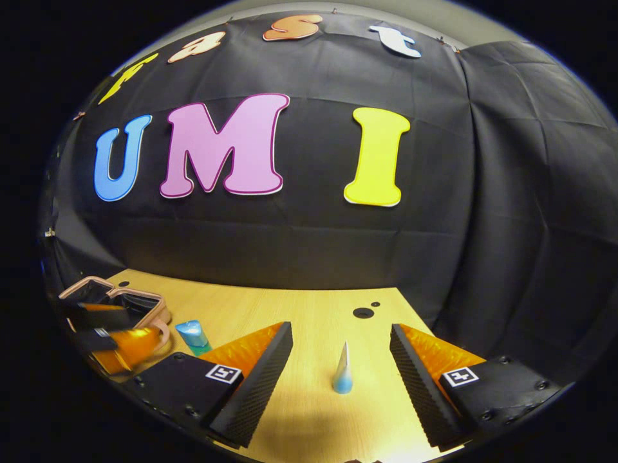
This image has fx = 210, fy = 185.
The bottle located at (193, 335) — depth? No need to be exact.
=> 22 cm or so.
Of pixel (244, 342) and pixel (281, 226), is the latter farther from the camera?
=> Yes.
What's the camera's distance to pixel (482, 166)? No need to be exact.
=> 48 cm, roughly.
